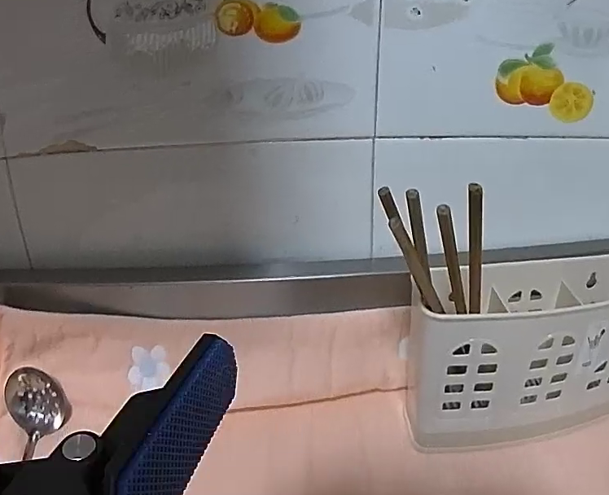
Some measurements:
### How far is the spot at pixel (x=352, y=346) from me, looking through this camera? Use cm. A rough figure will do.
42

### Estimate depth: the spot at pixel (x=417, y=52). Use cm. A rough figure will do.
36

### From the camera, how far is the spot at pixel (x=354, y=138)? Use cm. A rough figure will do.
39

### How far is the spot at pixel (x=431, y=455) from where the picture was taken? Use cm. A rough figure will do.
37

